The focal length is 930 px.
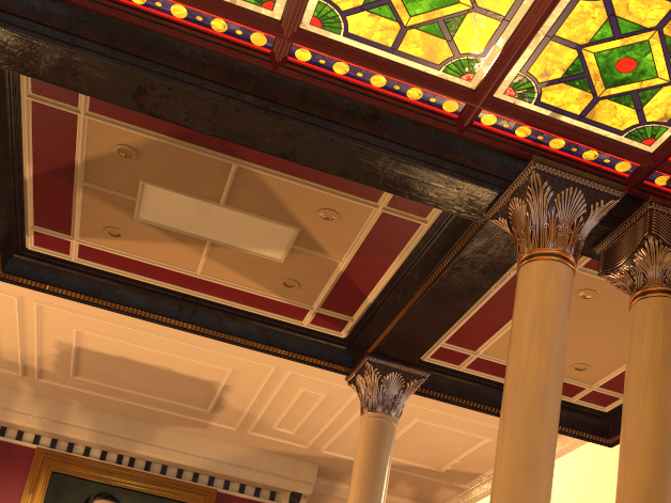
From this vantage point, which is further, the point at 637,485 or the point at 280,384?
the point at 280,384

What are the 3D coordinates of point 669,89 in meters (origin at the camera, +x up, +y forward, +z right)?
(0.91, 5.81, 1.93)

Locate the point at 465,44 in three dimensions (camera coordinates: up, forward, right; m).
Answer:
(1.15, 5.79, 0.73)

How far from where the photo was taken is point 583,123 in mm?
6163

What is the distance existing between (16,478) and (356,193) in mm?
7385

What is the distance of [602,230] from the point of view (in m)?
6.56

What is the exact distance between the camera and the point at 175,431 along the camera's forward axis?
12.6 meters

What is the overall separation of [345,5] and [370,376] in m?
3.93

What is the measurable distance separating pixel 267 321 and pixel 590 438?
12.0ft

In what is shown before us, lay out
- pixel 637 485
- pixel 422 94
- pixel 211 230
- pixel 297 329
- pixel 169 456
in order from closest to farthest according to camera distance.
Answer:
pixel 637 485 < pixel 422 94 < pixel 211 230 < pixel 297 329 < pixel 169 456

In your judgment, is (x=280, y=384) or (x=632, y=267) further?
(x=280, y=384)

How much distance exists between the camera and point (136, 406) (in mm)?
12116

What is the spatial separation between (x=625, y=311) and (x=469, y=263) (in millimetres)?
1711

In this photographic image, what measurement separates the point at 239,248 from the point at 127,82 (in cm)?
230

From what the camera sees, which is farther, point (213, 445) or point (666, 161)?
point (213, 445)

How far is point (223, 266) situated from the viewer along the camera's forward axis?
842 centimetres

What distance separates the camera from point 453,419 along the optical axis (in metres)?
10.8

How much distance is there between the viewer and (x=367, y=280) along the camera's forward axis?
8226 millimetres

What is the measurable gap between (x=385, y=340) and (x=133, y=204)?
2485 mm

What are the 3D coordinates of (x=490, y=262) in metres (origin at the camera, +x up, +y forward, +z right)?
(-0.09, 7.11, 1.15)

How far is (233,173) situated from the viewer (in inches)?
284

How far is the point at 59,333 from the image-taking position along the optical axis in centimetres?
1051

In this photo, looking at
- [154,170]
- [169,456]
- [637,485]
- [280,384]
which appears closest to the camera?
[637,485]
